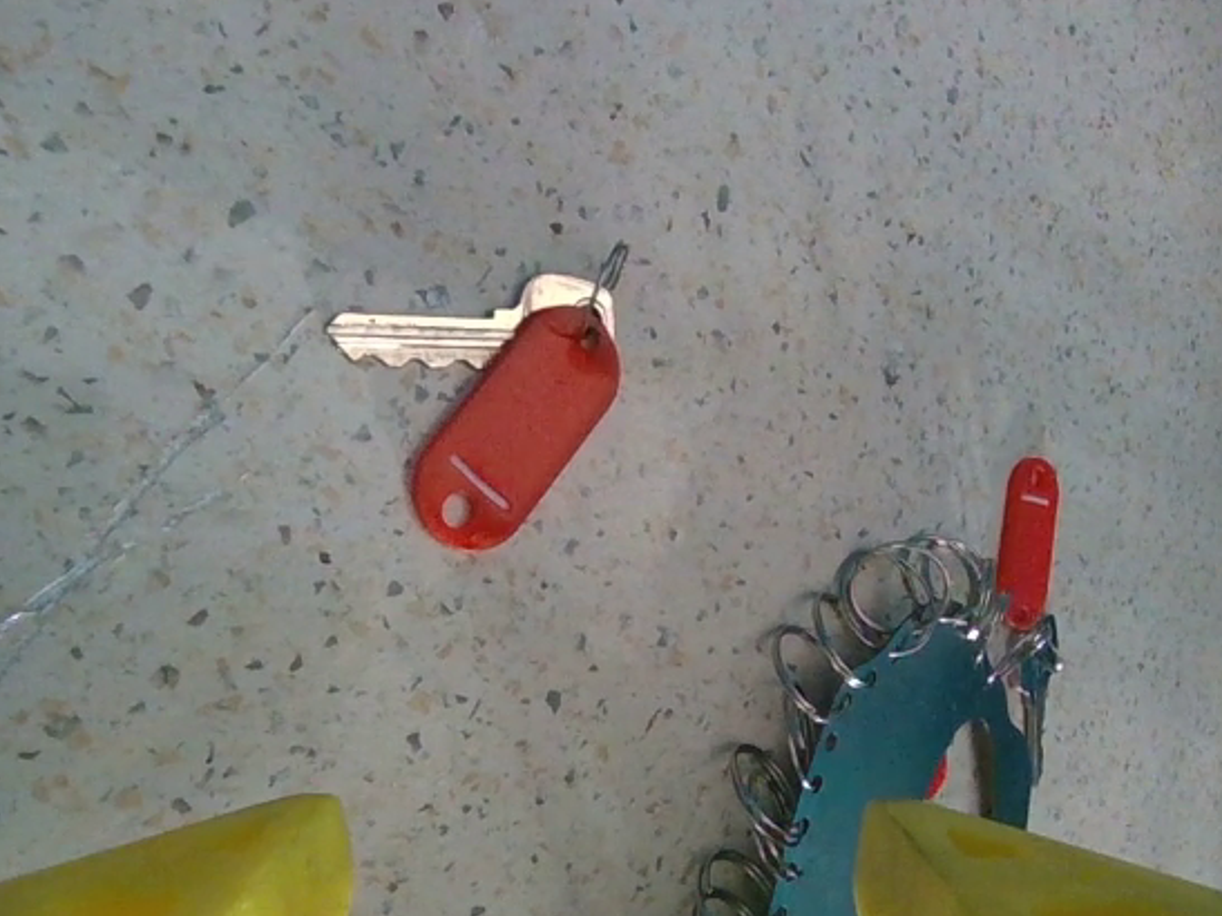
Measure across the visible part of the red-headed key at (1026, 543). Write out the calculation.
Real size ≈ 5.0 cm
Endpoints: (1017, 631), (1036, 457)
Size in pixels = √((1036 - 1017)² + (631 - 457)²) = 175 px
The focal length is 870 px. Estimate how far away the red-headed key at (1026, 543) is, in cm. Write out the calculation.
Distance = focal length × real size / size in pixels = 870 × 5.0 / 175 = 24.9 cm
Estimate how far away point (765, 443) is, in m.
0.19
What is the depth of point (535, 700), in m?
0.16
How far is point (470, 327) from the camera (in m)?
0.14
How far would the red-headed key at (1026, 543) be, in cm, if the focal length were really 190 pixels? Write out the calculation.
Distance = focal length × real size / size in pixels = 190 × 5.0 / 175 = 5.4 cm
